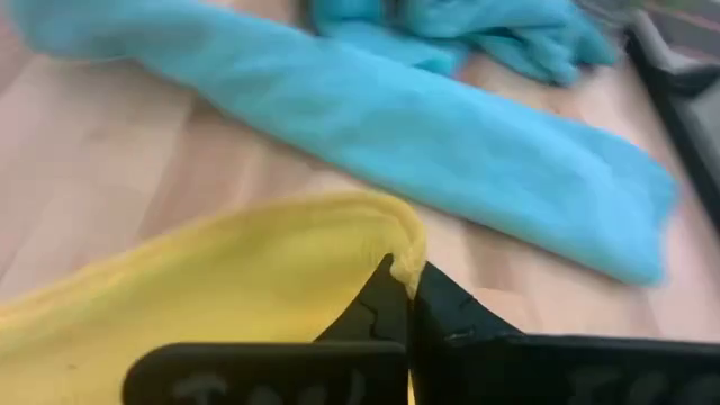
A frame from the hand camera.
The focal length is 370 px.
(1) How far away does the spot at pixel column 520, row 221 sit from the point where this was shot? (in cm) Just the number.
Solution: 22.5
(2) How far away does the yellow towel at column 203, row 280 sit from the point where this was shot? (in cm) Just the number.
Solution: 16.1
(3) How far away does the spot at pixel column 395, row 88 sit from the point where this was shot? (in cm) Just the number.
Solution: 22.9
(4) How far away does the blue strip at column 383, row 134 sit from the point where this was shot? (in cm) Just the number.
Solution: 22.3
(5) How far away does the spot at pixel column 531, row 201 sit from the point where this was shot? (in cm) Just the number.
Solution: 22.9
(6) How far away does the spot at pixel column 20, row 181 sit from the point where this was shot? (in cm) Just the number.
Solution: 16.9
